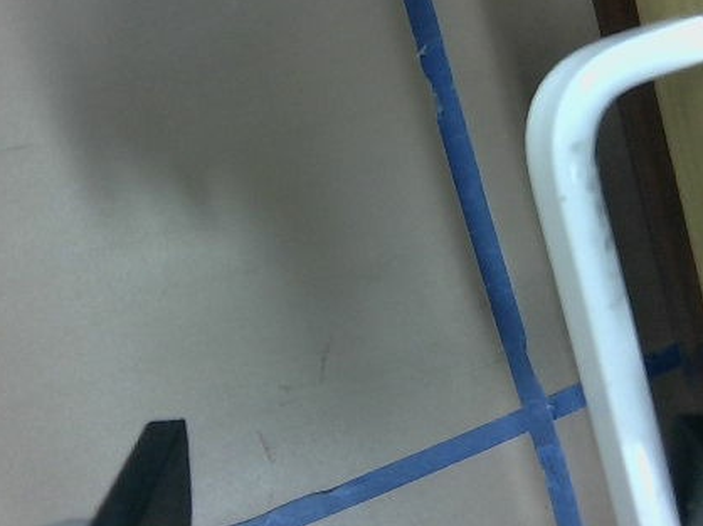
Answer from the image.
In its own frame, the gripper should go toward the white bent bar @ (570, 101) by 3.3 cm right and 6.7 cm up.
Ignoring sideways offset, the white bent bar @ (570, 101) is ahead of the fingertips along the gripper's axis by 1.7 cm.
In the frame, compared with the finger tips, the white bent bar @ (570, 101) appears higher.
